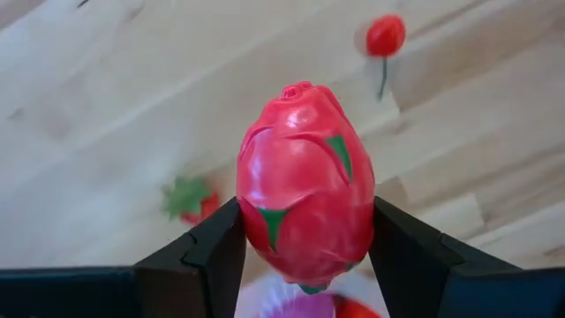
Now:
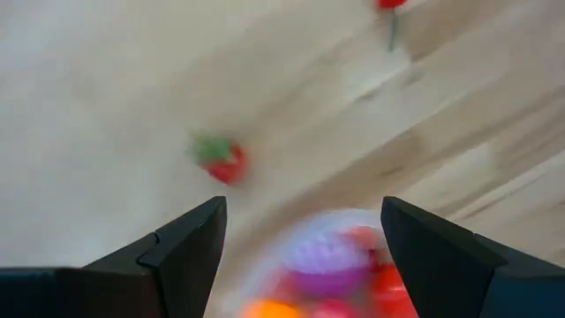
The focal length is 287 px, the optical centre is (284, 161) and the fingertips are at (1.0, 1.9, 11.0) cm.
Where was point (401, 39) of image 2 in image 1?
[390, 87]
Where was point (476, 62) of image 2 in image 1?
[471, 113]
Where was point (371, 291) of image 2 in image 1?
out of view
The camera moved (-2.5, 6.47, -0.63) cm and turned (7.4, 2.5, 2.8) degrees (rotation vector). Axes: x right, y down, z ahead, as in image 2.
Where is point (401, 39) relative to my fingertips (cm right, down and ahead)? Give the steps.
In image 1: (390, 87)
Lens distortion: small
With the camera's turn undone = (390, 87) rotated by (-7.4, -2.5, -2.8) degrees = (371, 122)
Disparity in y = 122 - 39 = 83 px
Pixels from centre = 122 - 161 = -39 px
Depth = (focal length × move down - pixels from centre × move ahead) / disparity = (287 × 6.47 - (-39) × (-0.63)) / 83 = (1856.89 - 24.57) / 83 = 1832.32 / 83 = 22.1 cm
Right of the camera = (x - centre x) × depth / focal length = (401 - 284) × 22.1 / 287 = 9.0 cm
Down from the camera = (y - centre y) × depth / focal length = (39 - 161) × 22.1 / 287 = -9.4 cm
Offset = (right, down, depth) - fingertips = (9.0, -9.4, 22.1) - (1.0, 1.9, 11.0) = (8.0, -11.3, 11.1) cm
Between the fingers? no
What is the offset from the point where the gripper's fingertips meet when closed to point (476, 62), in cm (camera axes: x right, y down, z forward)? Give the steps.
In image 1: (471, 113)
Lens distortion: small
With the camera's turn undone = (471, 113) rotated by (-7.4, -2.5, -2.8) degrees = (450, 143)
Disparity in y = 143 - 62 = 81 px
Pixels from centre = 143 - 161 = -18 px
Depth = (focal length × move down - pixels from centre × move ahead) / disparity = (287 × 6.47 - (-18) × (-0.63)) / 81 = (1856.89 - 11.34) / 81 = 1845.55 / 81 = 22.8 cm
Right of the camera ≈ 15.4 cm
Down from the camera ≈ -8.0 cm
Offset = (right, down, depth) - fingertips = (15.4, -8.0, 22.8) - (1.0, 1.9, 11.0) = (14.4, -9.9, 11.8) cm
Between the fingers? no
